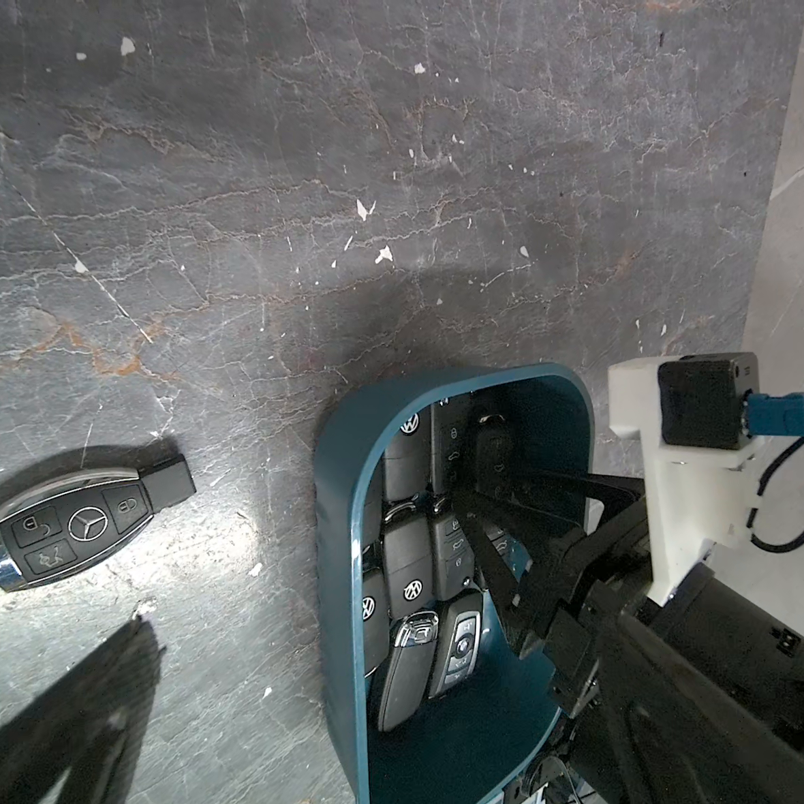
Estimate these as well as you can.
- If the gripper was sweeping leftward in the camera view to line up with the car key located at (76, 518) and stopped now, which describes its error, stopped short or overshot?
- stopped short
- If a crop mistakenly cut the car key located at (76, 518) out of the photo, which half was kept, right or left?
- right
